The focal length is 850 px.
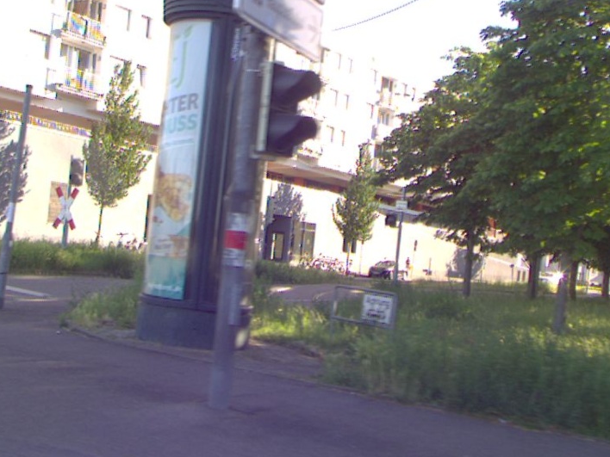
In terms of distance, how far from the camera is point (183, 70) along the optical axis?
35.4 ft

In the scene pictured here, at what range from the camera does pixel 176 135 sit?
424 inches

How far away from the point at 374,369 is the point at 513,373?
149cm

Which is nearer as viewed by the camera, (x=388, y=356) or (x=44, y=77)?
(x=388, y=356)

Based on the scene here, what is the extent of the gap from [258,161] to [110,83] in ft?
118

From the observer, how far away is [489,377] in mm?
8326

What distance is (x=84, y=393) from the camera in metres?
7.76

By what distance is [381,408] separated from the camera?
27.3ft

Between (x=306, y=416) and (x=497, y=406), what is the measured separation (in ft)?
6.15

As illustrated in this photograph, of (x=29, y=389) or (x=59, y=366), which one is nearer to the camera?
(x=29, y=389)

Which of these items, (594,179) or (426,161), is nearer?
(594,179)

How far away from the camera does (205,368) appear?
9592mm

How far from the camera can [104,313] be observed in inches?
487

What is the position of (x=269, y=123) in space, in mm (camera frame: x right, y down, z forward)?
(-306, -843, 7146)

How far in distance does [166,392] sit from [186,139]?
145 inches

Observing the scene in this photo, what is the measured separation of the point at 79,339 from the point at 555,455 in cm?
637

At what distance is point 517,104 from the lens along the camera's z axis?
17.3 m

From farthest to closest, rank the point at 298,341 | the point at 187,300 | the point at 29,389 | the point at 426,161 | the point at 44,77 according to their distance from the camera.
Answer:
1. the point at 44,77
2. the point at 426,161
3. the point at 298,341
4. the point at 187,300
5. the point at 29,389

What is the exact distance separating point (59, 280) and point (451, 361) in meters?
15.5

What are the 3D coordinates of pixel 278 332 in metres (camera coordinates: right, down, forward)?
(-0.40, 1.48, 12.45)

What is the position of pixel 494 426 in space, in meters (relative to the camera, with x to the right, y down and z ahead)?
(1.76, 1.79, 7.96)

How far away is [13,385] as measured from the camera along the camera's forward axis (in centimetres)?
784

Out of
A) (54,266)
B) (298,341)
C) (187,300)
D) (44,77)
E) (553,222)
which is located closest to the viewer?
(187,300)
